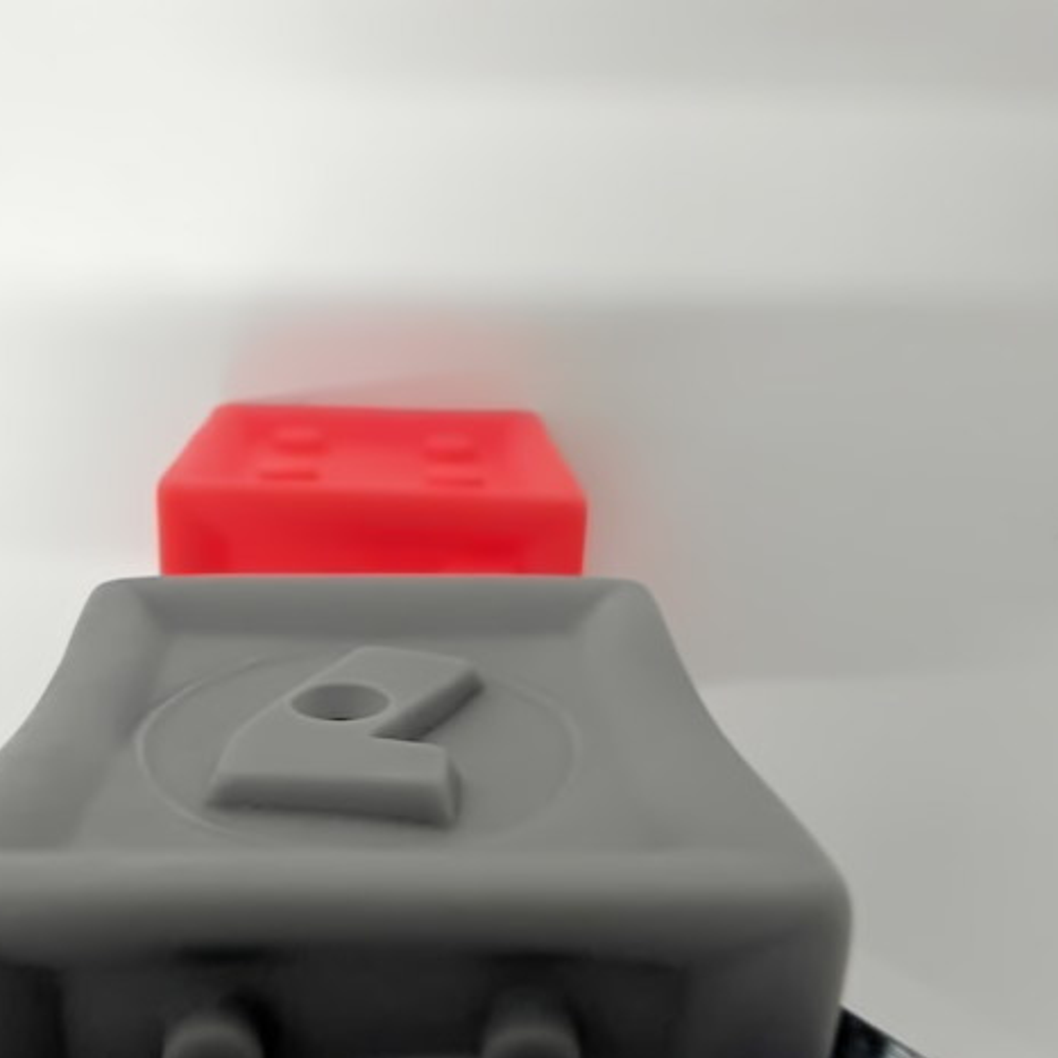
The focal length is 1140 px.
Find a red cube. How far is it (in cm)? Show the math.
Position in the image: (282, 488)
Opposite edges: (159, 488), (578, 488)
Apparent size = 578 - 159 = 419 px
True size ≈ 5.2 cm
Depth = focal length × true size / apparent size = 1140 × 5.2 / 419 = 14.1 cm
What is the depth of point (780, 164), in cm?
17.8
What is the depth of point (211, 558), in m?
0.14
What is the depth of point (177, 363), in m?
0.19
